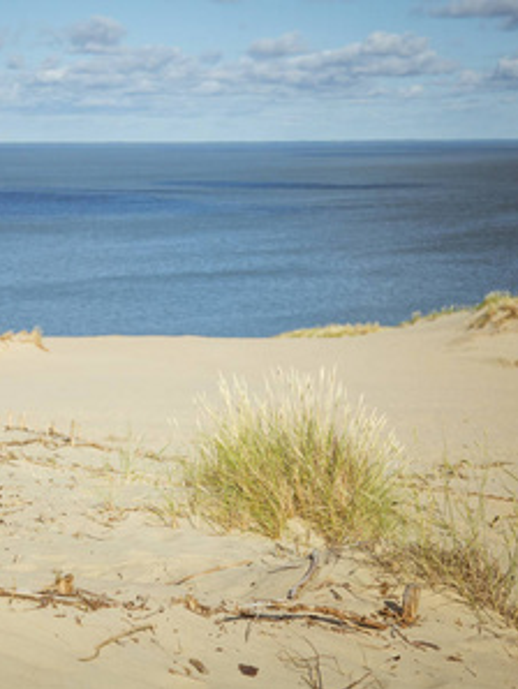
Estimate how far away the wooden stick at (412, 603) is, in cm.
471.9
